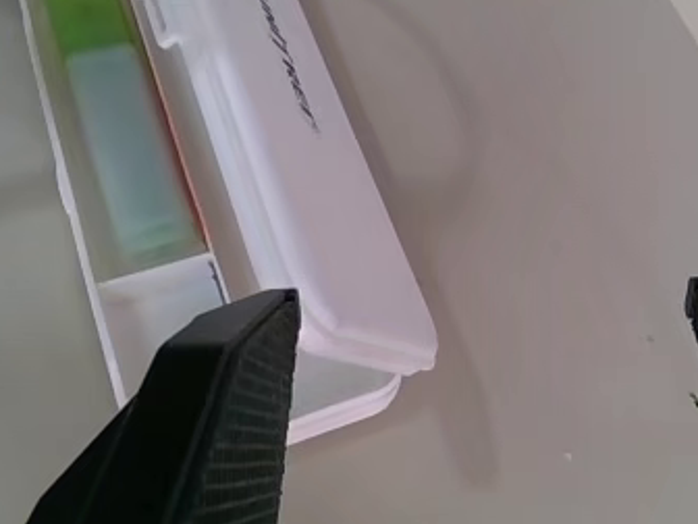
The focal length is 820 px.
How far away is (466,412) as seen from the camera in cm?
27.6

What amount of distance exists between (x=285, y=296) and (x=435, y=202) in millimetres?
210

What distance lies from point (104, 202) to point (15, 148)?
4.4 centimetres

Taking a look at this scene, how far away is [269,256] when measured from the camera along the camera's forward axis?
196 millimetres

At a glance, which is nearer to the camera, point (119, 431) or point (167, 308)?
point (119, 431)

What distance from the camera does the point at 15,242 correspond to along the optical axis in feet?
0.968

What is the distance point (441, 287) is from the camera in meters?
0.295

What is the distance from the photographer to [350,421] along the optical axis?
0.271 metres

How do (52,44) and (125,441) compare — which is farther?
(52,44)

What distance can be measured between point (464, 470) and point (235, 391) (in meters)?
0.205

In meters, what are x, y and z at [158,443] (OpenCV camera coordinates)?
(-0.015, 0.015, 0.070)

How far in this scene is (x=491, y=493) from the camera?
26.5cm

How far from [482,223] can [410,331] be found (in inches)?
3.59

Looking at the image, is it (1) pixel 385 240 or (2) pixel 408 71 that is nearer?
(1) pixel 385 240

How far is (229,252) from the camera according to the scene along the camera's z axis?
0.287 metres

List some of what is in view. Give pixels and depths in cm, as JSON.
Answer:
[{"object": "light green marker", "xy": [115, 134], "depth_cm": 30.1}]

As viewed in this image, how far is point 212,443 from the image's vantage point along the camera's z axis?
0.231 feet

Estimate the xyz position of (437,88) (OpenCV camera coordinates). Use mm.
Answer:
(37, -71, 334)
